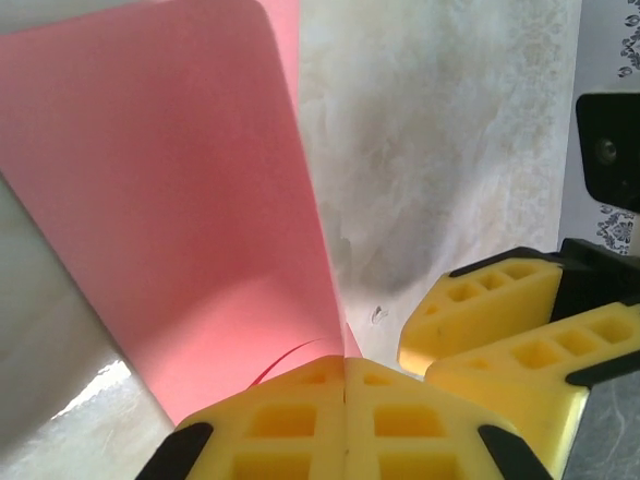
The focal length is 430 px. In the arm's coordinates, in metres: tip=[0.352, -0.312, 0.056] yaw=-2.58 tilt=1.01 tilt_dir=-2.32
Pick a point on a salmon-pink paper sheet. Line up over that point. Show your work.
Salmon-pink paper sheet: at (151, 152)
Going straight down, the gripper lands at: (224, 331)
Error right in the picture ≈ -0.016 m
Error up in the picture ≈ 0.048 m
Picture right, in the arm's axes = (cos(yaw), sin(yaw)) = (cos(-2.58), sin(-2.58)) = (-0.846, -0.533)
Picture up, in the arm's axes = (-sin(yaw), cos(yaw)) = (0.533, -0.846)
Move = error right × picture right + error up × picture up = -0.016 × (-0.846, -0.533) + 0.048 × (0.533, -0.846) = (0.039, -0.032) m
New position = tip + move = (0.352, -0.312) + (0.039, -0.032) = (0.391, -0.344) m
Length of the move = √(0.039² + (-0.032)²) = 0.050 m
Already lined up (within 0.02 m)? 0.050 ≥ 0.02, so no
